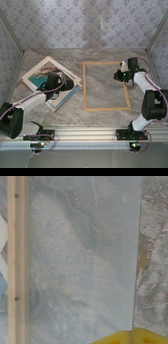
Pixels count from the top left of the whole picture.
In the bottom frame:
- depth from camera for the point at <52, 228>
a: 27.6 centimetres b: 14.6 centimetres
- a: 27.6 centimetres
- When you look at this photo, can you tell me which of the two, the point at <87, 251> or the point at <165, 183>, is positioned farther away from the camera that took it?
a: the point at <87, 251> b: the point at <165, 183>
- a: the point at <87, 251>
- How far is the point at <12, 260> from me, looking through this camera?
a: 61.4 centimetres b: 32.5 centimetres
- b: 32.5 centimetres
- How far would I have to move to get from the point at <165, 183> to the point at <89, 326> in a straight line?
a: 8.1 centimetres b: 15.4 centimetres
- b: 15.4 centimetres
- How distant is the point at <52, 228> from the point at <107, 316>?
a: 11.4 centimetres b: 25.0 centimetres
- a: 11.4 centimetres
